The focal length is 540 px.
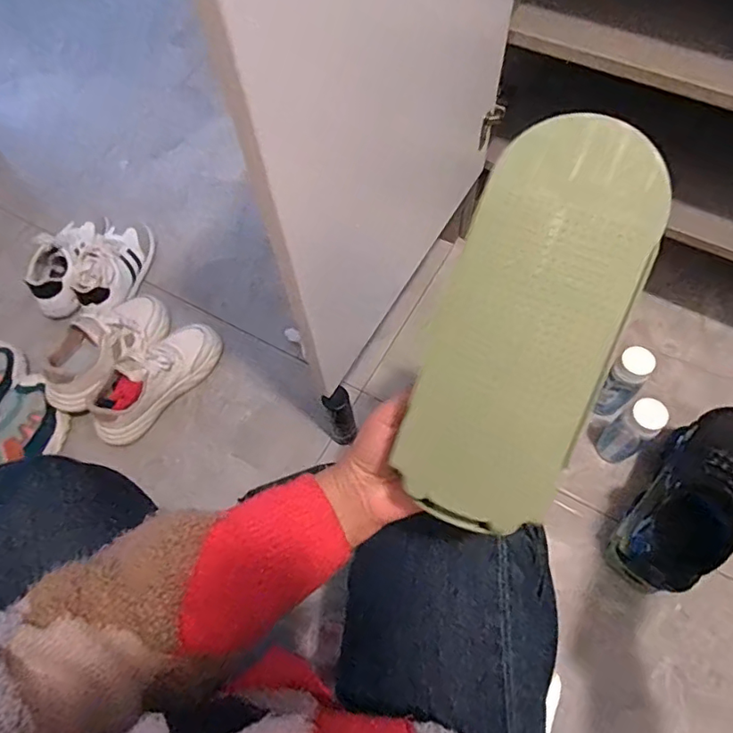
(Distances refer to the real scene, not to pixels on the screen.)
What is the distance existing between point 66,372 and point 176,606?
2.108 feet

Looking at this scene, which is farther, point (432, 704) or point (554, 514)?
point (554, 514)

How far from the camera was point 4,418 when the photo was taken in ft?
2.791

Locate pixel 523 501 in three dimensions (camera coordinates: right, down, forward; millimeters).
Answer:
(91, 78, 309)

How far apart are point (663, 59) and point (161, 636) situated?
0.825 metres

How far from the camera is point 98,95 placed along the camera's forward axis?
4.348 feet

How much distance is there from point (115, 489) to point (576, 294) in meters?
0.375

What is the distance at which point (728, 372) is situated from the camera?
899mm

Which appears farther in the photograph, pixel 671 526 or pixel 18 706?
pixel 671 526

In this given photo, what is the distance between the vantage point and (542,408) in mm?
301

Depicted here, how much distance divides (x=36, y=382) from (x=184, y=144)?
614 millimetres

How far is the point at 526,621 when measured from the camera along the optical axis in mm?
434

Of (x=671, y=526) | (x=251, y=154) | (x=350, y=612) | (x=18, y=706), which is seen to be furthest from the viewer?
(x=671, y=526)

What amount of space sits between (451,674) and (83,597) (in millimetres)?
262

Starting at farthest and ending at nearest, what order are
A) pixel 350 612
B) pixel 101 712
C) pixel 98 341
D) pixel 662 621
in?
pixel 98 341 → pixel 662 621 → pixel 350 612 → pixel 101 712

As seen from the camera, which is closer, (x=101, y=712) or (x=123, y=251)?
(x=101, y=712)

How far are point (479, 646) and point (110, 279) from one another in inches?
34.36

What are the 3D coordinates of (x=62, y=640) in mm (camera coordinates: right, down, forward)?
(-172, 155, 304)

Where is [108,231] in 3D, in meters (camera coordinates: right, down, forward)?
(-0.513, -0.269, 1.067)

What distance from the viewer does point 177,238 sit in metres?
1.079

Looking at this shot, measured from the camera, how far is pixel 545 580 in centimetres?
46.5

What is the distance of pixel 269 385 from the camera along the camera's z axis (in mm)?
911

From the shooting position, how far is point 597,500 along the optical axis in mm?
817
